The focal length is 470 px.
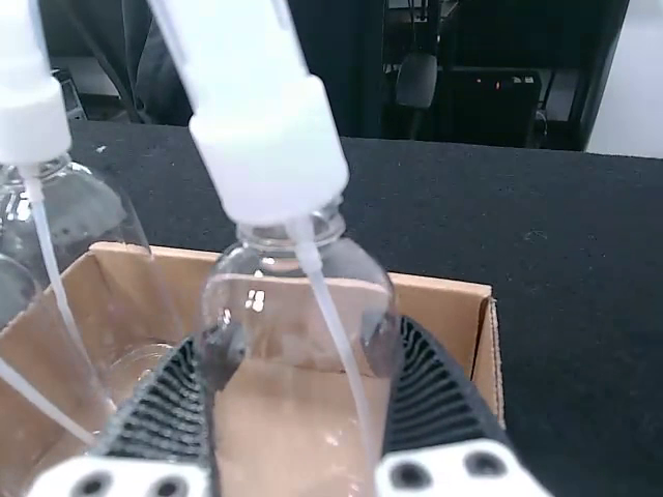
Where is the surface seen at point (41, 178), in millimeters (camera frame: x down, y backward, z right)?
(-17, -124, -75)

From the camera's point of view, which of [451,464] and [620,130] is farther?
[620,130]

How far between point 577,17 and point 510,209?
1.394m

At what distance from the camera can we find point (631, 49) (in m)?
1.350

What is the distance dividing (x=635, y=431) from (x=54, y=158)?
202 mm

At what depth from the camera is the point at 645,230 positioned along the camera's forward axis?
243 millimetres

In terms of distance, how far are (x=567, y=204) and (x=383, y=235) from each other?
0.344 ft

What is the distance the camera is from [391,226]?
10.20 inches

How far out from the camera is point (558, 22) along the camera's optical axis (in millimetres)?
1358

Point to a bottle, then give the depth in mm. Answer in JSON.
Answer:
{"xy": [297, 296], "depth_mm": 96}

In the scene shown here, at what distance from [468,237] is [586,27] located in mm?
1436

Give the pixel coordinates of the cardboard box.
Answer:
(462, 302)

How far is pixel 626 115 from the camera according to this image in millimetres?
1417

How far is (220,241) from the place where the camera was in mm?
258

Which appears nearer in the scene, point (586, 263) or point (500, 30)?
point (586, 263)

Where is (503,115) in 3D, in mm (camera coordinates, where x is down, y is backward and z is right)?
(-397, -1445, 546)

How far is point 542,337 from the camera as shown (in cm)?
19.6

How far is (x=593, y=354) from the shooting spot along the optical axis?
0.618 ft

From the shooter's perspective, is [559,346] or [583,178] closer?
[559,346]
